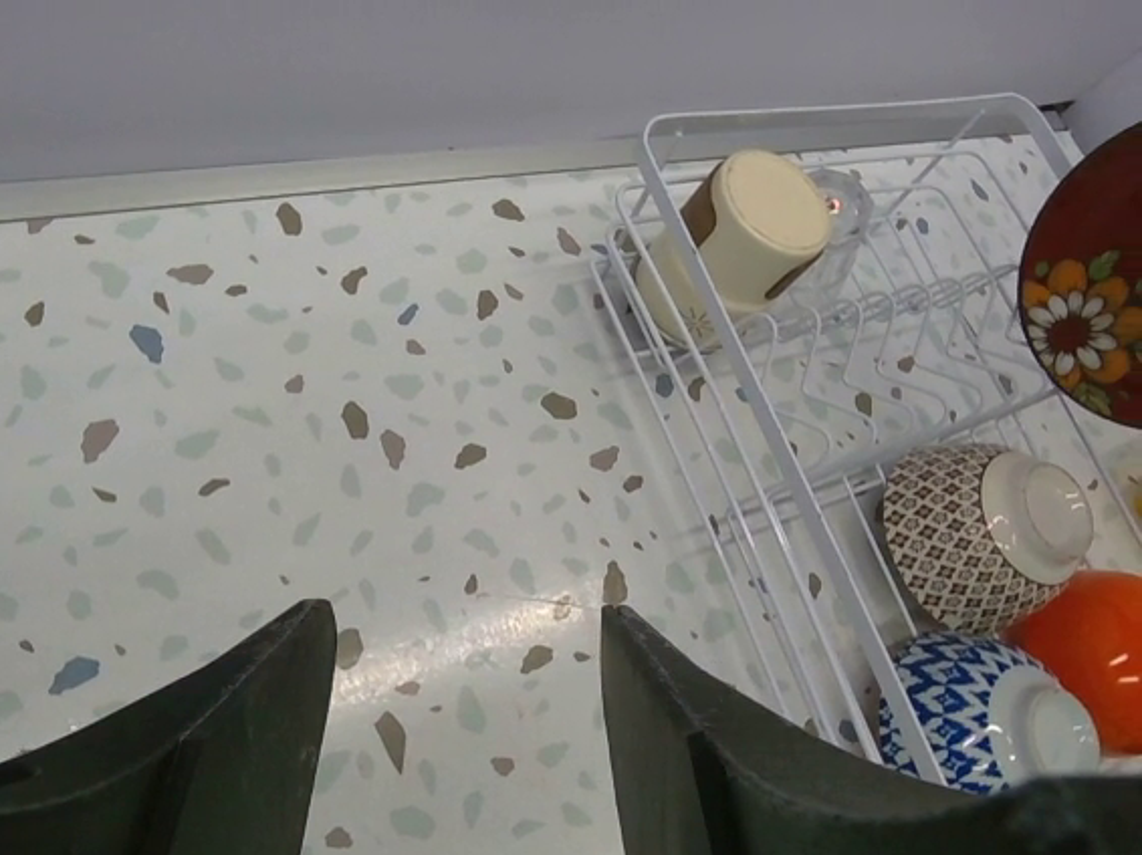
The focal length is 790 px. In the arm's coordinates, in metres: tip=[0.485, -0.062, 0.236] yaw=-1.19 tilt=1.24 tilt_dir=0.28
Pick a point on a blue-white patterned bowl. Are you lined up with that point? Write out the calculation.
Blue-white patterned bowl: at (1001, 724)
Where the gripper would land, going straight down: (337, 726)
Offset right in the picture ≈ 0.307 m
Offset up in the picture ≈ 0.002 m
Picture right, in the arm's axes = (cos(yaw), sin(yaw)) = (cos(-1.19), sin(-1.19)) = (0.372, -0.928)
Picture up, in the arm's axes = (-sin(yaw), cos(yaw)) = (0.928, 0.372)
Move = offset right · picture right + offset up · picture up = 0.307 · (0.372, -0.928) + 0.002 · (0.928, 0.372) = (0.116, -0.284) m
Goal = tip + move = (0.485, -0.062) + (0.116, -0.284) = (0.601, -0.346) m
Distance to move = √(0.116² + (-0.284)²) = 0.307 m
Lined up (within 0.02 m)? 0.307 ≥ 0.02, so no
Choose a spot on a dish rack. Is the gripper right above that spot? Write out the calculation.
Dish rack: at (844, 418)
Where the gripper would land, going straight down: (337, 726)
Offset right in the picture ≈ 0.305 m
Offset up in the picture ≈ 0.198 m
Picture right, in the arm's axes = (cos(yaw), sin(yaw)) = (cos(-1.19), sin(-1.19)) = (0.372, -0.928)
Picture up, in the arm's axes = (-sin(yaw), cos(yaw)) = (0.928, 0.372)
Move = offset right · picture right + offset up · picture up = 0.305 · (0.372, -0.928) + 0.198 · (0.928, 0.372) = (0.297, -0.209) m
Goal = tip + move = (0.485, -0.062) + (0.297, -0.209) = (0.782, -0.271) m
Distance to move = √(0.297² + (-0.209)²) = 0.363 m
Lined up (within 0.02 m)? 0.363 ≥ 0.02, so no
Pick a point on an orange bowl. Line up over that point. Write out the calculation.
Orange bowl: at (1086, 634)
Where the gripper would land, going straight down: (337, 726)
Offset right in the picture ≈ 0.402 m
Offset up in the picture ≈ 0.054 m
Picture right, in the arm's axes = (cos(yaw), sin(yaw)) = (cos(-1.19), sin(-1.19)) = (0.372, -0.928)
Picture up, in the arm's axes = (-sin(yaw), cos(yaw)) = (0.928, 0.372)
Move = offset right · picture right + offset up · picture up = 0.402 · (0.372, -0.928) + 0.054 · (0.928, 0.372) = (0.200, -0.353) m
Goal = tip + move = (0.485, -0.062) + (0.200, -0.353) = (0.685, -0.415) m
Distance to move = √(0.200² + (-0.353)²) = 0.406 m
Lined up before moving (within 0.02 m)? 0.406 ≥ 0.02, so no
